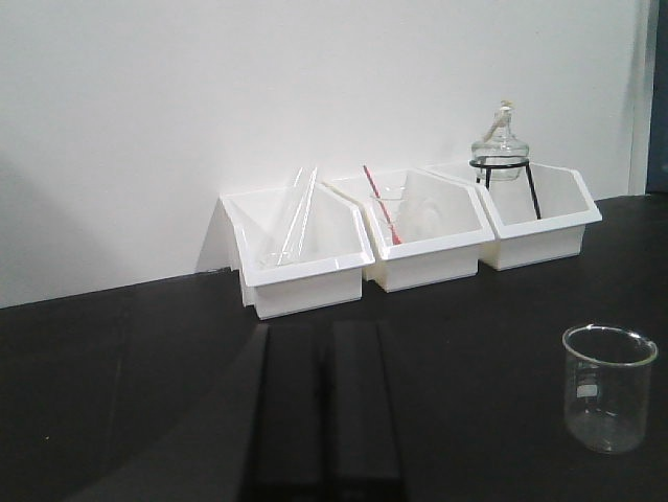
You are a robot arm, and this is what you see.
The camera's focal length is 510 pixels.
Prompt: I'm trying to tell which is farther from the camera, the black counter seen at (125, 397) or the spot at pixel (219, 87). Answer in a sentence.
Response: Seen from the camera, of the black counter seen at (125, 397) and the spot at pixel (219, 87) the further one is the spot at pixel (219, 87).

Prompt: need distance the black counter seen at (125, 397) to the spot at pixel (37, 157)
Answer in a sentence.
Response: distance from the black counter seen at (125, 397) to the spot at pixel (37, 157) is roughly 37.6 centimeters

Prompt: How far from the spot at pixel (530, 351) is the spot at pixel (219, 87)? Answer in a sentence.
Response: From the spot at pixel (219, 87) to the spot at pixel (530, 351) it is 52.1 centimeters.

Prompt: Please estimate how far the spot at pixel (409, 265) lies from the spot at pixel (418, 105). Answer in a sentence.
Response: Going straight from the spot at pixel (409, 265) to the spot at pixel (418, 105) covers 30.3 centimeters.

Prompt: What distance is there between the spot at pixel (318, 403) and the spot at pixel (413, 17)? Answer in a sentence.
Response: From the spot at pixel (318, 403) to the spot at pixel (413, 17) it is 78.5 centimeters.

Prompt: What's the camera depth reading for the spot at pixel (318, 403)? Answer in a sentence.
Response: The spot at pixel (318, 403) has a depth from the camera of 9.0 centimeters.

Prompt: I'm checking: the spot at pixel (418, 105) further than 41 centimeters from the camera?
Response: yes

